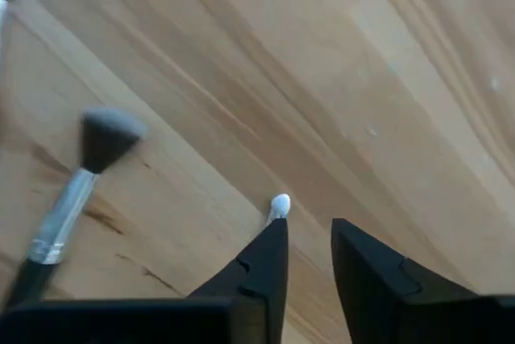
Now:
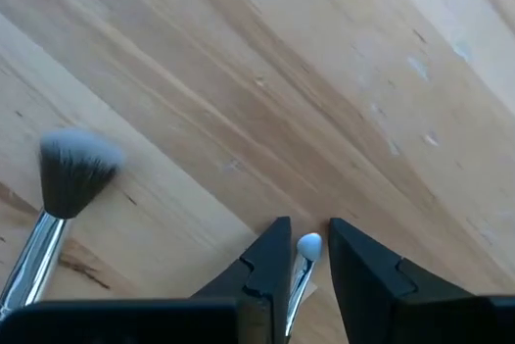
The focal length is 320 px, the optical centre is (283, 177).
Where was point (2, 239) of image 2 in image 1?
[37, 192]
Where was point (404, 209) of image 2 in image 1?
[352, 181]
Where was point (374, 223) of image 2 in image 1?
[329, 191]
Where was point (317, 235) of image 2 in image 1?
[288, 197]
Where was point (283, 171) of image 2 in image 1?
[263, 147]
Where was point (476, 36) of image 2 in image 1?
[405, 58]
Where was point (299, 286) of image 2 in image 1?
hidden
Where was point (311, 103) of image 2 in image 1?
[287, 98]
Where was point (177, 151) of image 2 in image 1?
[184, 128]
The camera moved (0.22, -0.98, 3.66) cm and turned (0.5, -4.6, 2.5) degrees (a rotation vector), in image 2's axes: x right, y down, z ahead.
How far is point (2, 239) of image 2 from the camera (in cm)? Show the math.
Match in image 1: (37, 192)
Lens distortion: small
Without the rotation = (37, 192) rotated by (-0.5, 4.6, -2.5) degrees = (76, 203)
Disparity in x = 76 - 2 = 74 px
Pixels from centre = 76 - 283 = -207 px
Depth = (focal length * move right - pixels from centre * move ahead) / disparity = (320 * 0.22 - (-207) * 3.66) / 74 = (70.4 - (-757.62)) / 74 = 828.02 / 74 = 11.2 cm
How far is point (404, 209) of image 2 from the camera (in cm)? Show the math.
Match in image 1: (352, 181)
Lens distortion: small
Without the rotation = (352, 181) rotated by (-0.5, 4.6, -2.5) degrees = (380, 180)
Disparity in y = 180 - 209 = -29 px
Pixels from centre = 180 - 177 = 3 px
Depth = (focal length * move down - pixels from centre * move ahead) / disparity = (320 * (-0.98) - 3 * 3.66) / (-29) = (-313.6 - 10.98) / (-29) = -324.58 / (-29) = 11.2 cm
